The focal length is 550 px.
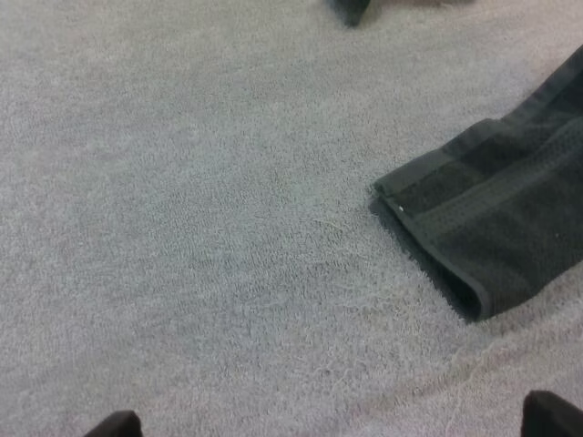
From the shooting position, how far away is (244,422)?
355 millimetres

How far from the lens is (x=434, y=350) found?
399 mm

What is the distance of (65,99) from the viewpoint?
16.81 inches

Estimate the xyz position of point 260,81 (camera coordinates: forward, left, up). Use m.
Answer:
(0.471, 0.036, 0.123)

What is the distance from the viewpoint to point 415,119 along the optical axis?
486 millimetres

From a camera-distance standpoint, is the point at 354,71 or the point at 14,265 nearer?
the point at 14,265

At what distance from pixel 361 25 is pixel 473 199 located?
202 mm

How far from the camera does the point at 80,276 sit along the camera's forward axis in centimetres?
37.4

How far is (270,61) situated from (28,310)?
27.5 cm

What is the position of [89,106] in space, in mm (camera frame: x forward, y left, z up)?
(429, 164, 93)

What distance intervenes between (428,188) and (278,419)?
209mm

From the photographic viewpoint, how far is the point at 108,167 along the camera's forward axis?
411 millimetres

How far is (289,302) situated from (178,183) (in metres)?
0.122

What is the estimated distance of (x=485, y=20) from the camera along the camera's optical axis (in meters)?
0.554

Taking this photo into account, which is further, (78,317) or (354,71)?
(354,71)

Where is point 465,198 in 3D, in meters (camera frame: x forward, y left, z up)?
(0.436, -0.127, 0.023)

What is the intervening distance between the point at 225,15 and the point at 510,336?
357 millimetres

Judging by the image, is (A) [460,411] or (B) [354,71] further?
(B) [354,71]

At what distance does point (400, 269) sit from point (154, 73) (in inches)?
9.93

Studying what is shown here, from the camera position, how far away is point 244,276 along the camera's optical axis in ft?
1.299

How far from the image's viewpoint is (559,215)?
0.433 m
